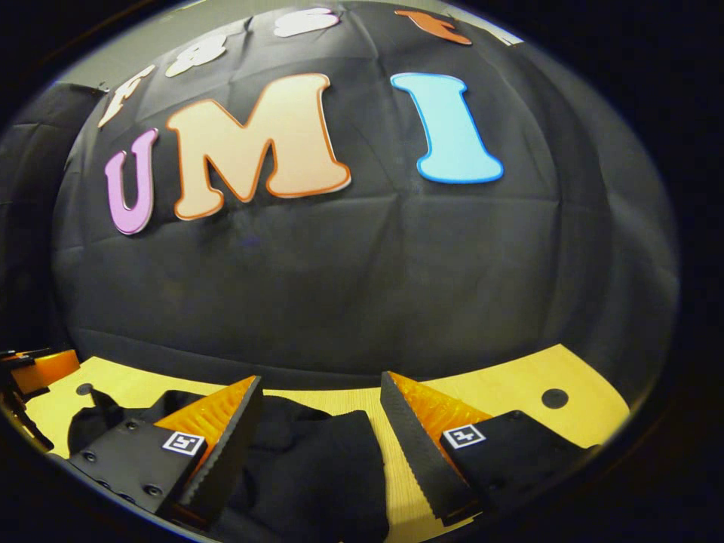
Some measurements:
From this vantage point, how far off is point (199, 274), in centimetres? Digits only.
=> 42.0
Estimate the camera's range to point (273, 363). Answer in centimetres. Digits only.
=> 44.1
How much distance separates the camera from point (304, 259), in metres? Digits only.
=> 0.410
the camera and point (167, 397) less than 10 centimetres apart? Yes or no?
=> no
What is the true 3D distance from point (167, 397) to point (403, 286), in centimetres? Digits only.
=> 42.8
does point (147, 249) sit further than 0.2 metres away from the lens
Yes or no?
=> yes
